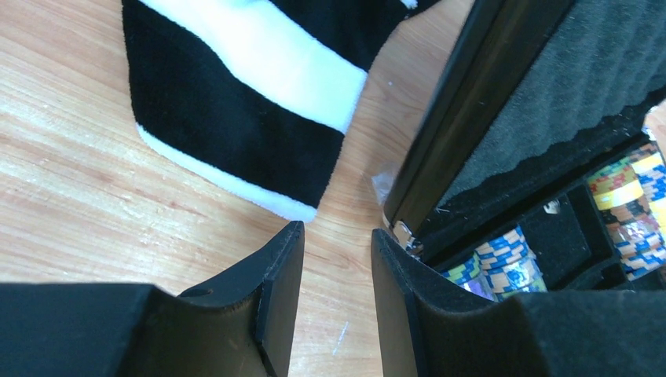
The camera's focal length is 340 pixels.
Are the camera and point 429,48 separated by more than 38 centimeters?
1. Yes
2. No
2
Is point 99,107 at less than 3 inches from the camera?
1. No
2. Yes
1
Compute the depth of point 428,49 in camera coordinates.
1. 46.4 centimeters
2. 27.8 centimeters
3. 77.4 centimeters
2
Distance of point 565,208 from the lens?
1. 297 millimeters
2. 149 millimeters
1
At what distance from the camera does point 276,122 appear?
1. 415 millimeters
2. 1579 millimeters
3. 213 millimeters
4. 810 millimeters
3
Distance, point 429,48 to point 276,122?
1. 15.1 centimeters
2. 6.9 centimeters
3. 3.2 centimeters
1
